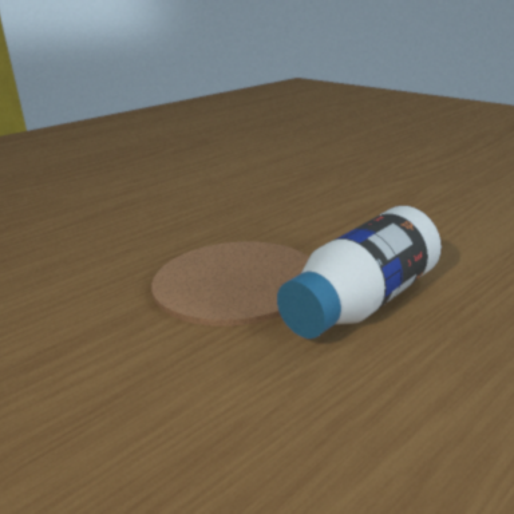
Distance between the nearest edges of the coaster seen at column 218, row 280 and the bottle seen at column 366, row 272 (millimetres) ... 10 mm
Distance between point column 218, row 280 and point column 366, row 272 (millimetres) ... 102 mm
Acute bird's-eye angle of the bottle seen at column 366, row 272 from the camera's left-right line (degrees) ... 46°
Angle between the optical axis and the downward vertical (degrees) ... 64°
